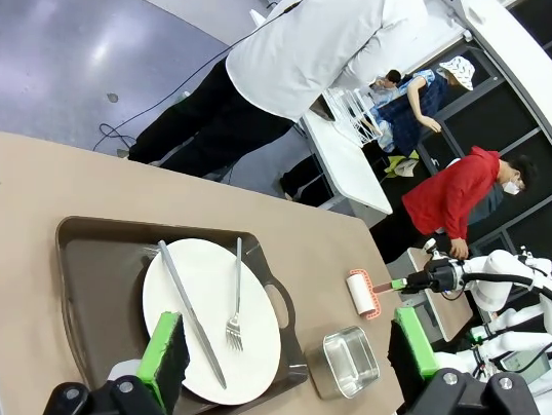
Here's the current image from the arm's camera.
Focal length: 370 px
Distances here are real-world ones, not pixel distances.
[INFO] distance between the spot at (217,351) and the spot at (136,107): 71 inches
[INFO] the spot at (136,107) depth from viewpoint: 77 inches
[INFO] the spot at (475,25) compared to the spot at (412,27), nearer: the spot at (412,27)
[INFO] the spot at (217,351) depth estimate: 19 inches
[INFO] the spot at (214,256) range from camera: 23 inches
[INFO] farther item, the spot at (52,7) vs the spot at (264,374): the spot at (52,7)
[INFO] Euclidean distance the spot at (52,7) to the spot at (264,374): 92 inches
[INFO] line length the spot at (475,25) to the spot at (412,27): 176 inches
